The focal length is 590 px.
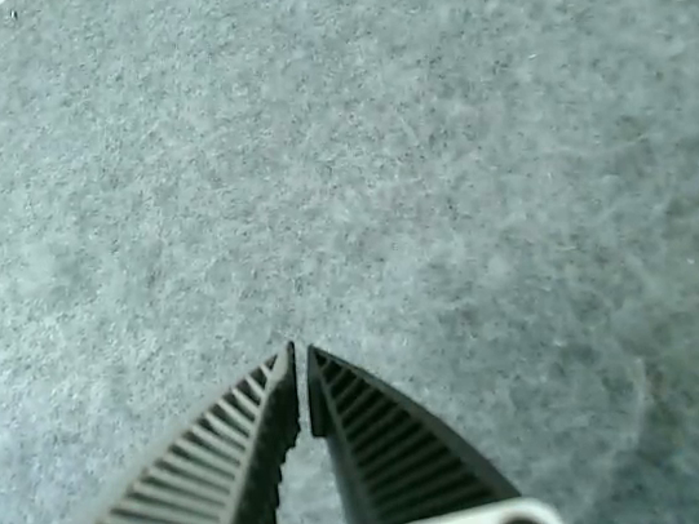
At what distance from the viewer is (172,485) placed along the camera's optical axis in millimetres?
84

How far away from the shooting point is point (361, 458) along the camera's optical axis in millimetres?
92

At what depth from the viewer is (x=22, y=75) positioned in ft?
0.867

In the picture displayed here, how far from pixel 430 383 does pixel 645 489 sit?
0.058m

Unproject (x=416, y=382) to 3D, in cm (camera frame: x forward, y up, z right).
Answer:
(16.5, -3.4, 1.9)

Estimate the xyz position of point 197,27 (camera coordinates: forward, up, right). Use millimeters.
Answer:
(237, 94, -61)

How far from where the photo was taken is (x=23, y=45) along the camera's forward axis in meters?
0.270

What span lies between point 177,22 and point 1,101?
0.090 m

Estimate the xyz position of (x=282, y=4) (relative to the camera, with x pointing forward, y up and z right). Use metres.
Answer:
(0.225, 0.098, -0.026)

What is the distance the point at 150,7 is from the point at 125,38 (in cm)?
1.7

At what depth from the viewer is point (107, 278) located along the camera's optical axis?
0.208 meters

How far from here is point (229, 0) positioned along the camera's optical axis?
237 mm

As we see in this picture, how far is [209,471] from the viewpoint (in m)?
0.087

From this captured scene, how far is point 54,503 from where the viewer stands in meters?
0.191

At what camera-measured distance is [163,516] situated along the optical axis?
0.079m

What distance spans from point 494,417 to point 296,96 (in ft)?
0.408

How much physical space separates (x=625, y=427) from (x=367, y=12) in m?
0.155
